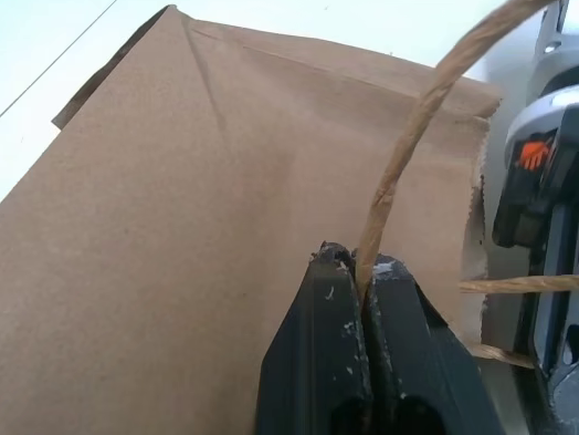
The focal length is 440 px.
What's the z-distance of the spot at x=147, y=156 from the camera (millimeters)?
132 mm.
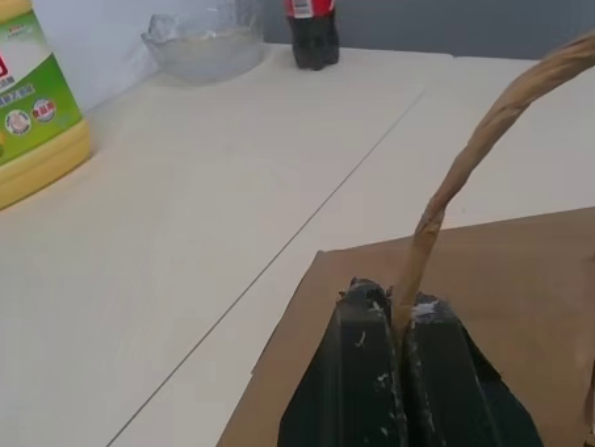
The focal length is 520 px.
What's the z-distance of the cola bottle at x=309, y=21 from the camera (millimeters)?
626 mm.
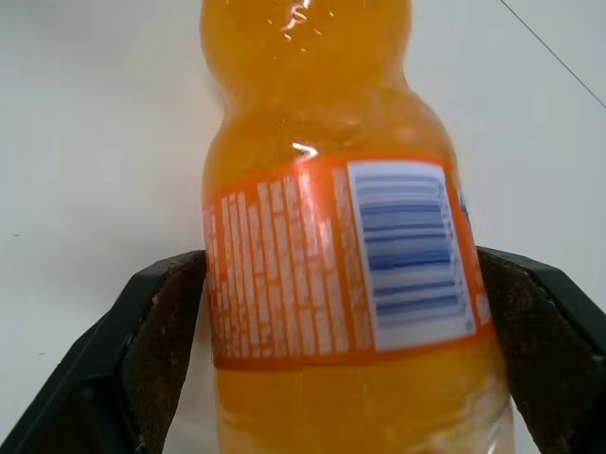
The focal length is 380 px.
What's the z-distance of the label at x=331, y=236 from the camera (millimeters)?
70 mm.
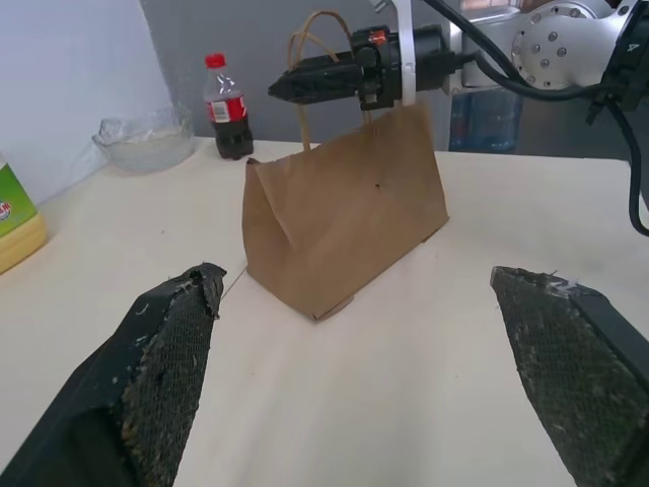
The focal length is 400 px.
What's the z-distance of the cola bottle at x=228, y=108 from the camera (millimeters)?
602 mm.
